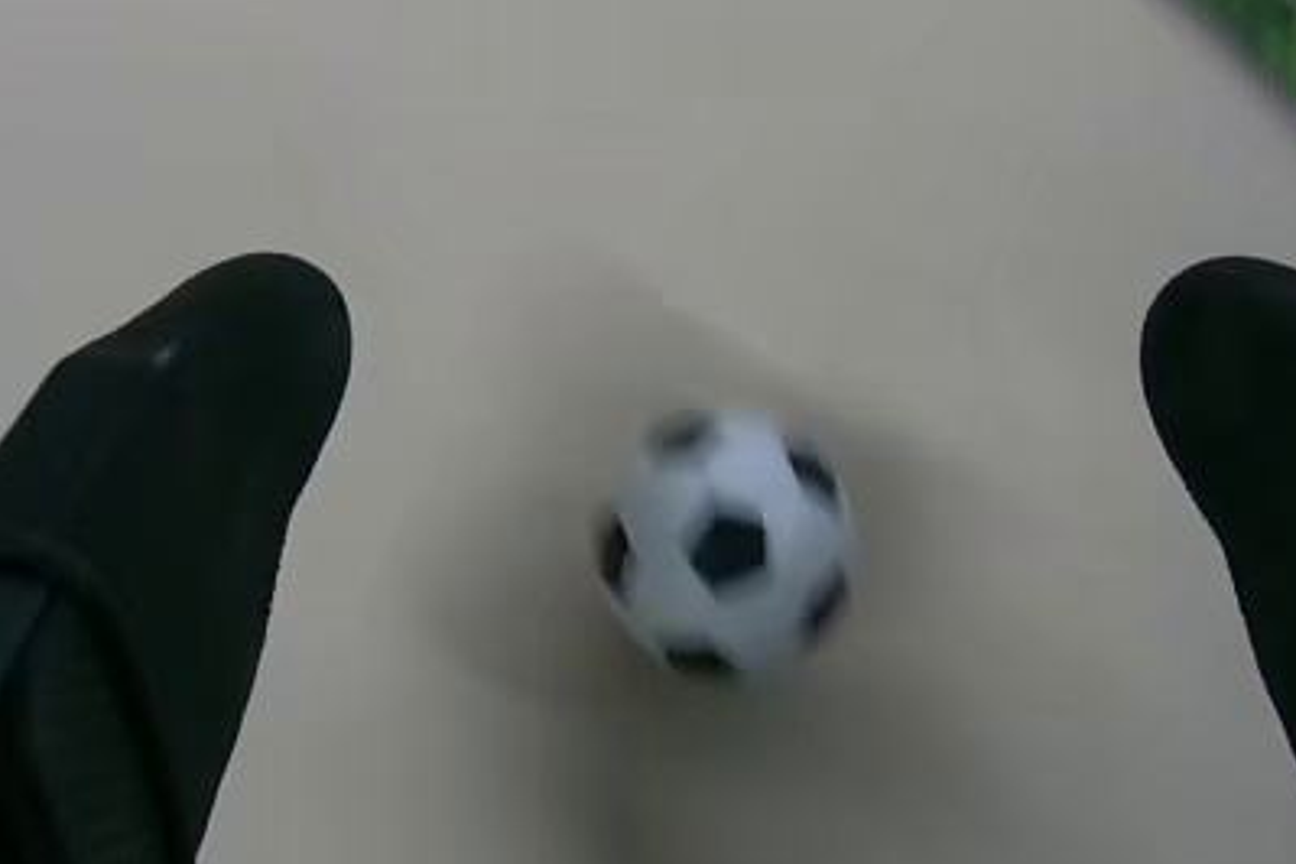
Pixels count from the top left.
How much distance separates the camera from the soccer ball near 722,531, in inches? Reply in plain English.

From where the picture was taken, the soccer ball near 722,531 is about 4.4in away.

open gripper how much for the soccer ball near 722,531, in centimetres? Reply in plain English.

To grasp the soccer ball near 722,531, the gripper must open about 2.3cm.

